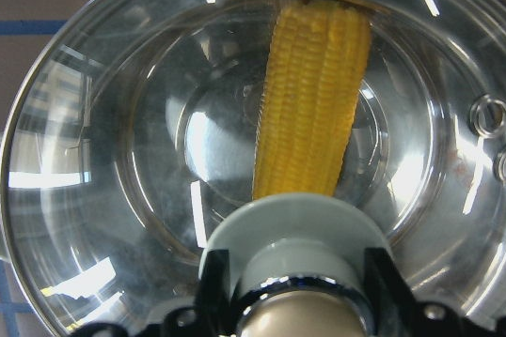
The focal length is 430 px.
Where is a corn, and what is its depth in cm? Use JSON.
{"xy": [313, 102], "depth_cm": 21.4}
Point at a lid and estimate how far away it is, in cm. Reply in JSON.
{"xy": [130, 130], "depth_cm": 23.5}
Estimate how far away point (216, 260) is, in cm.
14.1
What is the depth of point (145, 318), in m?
0.221
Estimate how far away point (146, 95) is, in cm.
23.1
